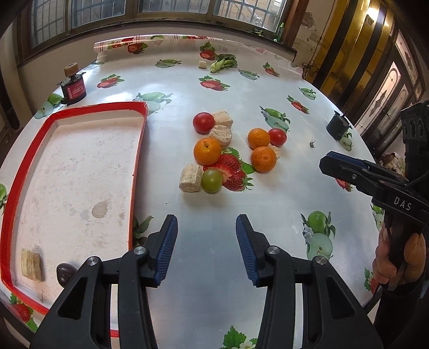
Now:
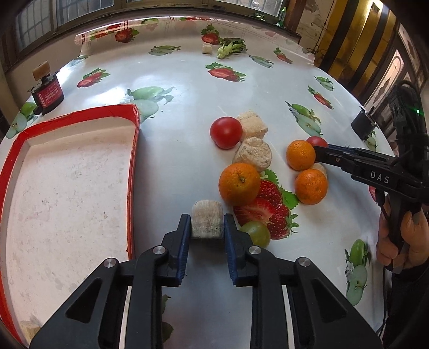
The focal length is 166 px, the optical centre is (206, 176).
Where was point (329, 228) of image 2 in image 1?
[283, 193]
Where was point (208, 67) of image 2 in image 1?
[201, 79]
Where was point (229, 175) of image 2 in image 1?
[199, 143]
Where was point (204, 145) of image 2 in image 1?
[189, 131]
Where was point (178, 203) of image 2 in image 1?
[167, 161]
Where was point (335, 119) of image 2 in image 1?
[307, 121]
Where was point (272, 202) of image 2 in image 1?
[232, 167]
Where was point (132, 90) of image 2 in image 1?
[142, 94]
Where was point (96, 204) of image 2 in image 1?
[113, 159]
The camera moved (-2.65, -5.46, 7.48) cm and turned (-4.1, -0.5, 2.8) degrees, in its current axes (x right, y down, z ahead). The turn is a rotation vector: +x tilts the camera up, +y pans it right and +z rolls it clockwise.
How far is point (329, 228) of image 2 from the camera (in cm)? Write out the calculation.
Match in image 1: (283, 193)
Lens distortion: too large to triangulate
Depth ≈ 14.1 cm
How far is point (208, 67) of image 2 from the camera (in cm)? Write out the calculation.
Match in image 1: (201, 79)
Lens distortion: too large to triangulate
Depth ≈ 27.9 cm
